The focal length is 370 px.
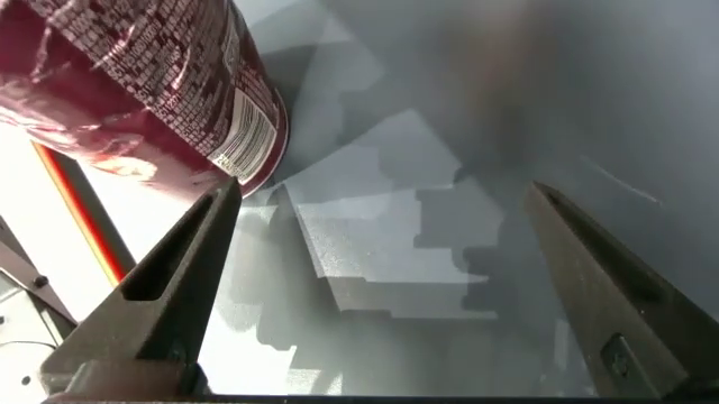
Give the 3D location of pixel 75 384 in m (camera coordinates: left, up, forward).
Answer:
(0.045, -0.029, 0.058)

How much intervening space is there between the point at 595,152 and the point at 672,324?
11.8 centimetres

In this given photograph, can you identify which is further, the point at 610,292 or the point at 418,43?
the point at 418,43

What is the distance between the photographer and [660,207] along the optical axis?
160 mm

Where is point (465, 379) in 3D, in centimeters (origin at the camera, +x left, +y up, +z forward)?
(-4.4, -7.2, 14.8)

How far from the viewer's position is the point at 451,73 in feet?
0.586

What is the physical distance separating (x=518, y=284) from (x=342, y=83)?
124mm

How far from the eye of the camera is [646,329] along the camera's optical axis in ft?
0.230

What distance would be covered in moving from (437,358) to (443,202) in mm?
66

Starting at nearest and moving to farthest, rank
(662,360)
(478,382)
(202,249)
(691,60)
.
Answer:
(662,360) → (202,249) → (478,382) → (691,60)

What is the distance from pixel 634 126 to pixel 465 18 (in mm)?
95

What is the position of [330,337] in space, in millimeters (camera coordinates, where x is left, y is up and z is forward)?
(11, -58, 156)

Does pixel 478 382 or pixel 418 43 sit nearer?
pixel 478 382

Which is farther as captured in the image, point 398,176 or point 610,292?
point 398,176

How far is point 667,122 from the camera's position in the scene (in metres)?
0.168

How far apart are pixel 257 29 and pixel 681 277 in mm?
230

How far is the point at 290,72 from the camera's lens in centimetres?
18.6

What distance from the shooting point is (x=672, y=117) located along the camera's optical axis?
16.9 cm

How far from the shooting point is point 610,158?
16.6 cm

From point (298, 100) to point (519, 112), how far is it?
0.107 m

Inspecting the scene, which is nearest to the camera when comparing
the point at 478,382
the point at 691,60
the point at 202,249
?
the point at 202,249

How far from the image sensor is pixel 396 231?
0.534 ft

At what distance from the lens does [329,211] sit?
0.550 feet
